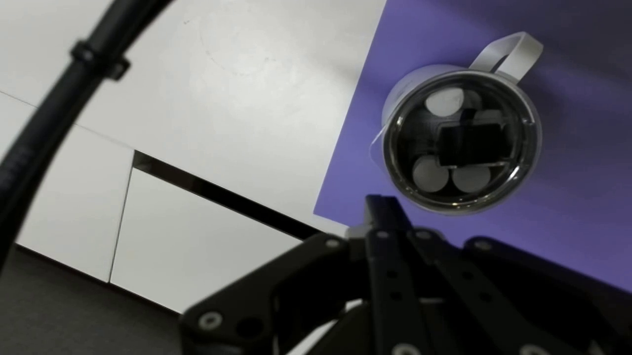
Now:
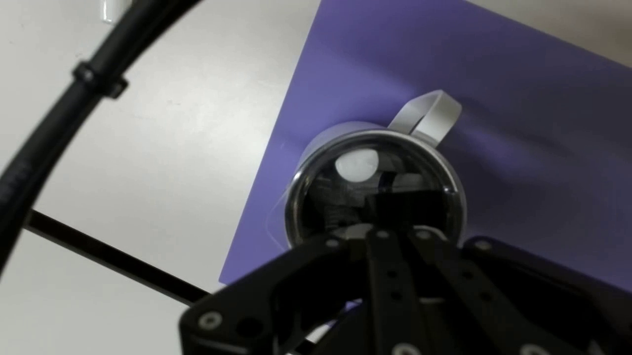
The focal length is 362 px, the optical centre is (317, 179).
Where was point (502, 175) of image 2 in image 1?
[580, 109]
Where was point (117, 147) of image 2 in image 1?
[223, 101]
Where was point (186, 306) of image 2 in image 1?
[285, 236]
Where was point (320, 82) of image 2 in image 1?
[404, 30]
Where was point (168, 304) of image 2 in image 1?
[270, 234]
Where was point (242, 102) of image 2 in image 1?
[332, 54]
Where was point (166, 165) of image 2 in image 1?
[265, 116]
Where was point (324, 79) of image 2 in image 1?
[408, 27]
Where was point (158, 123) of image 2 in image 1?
[257, 78]
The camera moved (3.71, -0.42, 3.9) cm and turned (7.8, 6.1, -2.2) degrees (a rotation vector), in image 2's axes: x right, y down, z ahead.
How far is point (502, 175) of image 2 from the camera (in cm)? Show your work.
Same point in image 1: (580, 109)
Lens distortion: small
Corrected for the turn = (580, 109) rotated by (-7.8, -6.1, 2.2) degrees = (523, 171)
Disparity in x = 523 − 502 = 21 px
Pixels from centre = 523 − 317 = 206 px
Depth = (focal length × move right − pixels from centre × move ahead) ÷ disparity = (362 × 3.71 − 206 × 3.9) ÷ 21 = (1343.02 − 803.4) ÷ 21 = 539.62 ÷ 21 = 25.7 cm
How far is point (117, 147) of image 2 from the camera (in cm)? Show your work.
Same point in image 1: (223, 101)
Lens distortion: small
Corrected for the turn = (223, 101) rotated by (-7.8, -6.1, 2.2) degrees = (185, 145)
Disparity in x = 185 − 117 = 68 px
Pixels from centre = 185 − 317 = -132 px
Depth = (focal length × move right − pixels from centre × move ahead) ÷ disparity = (362 × 3.71 − (-132) × 3.9) ÷ 68 = (1343.02 − (-514.8)) ÷ 68 = 1857.82 ÷ 68 = 27.3 cm
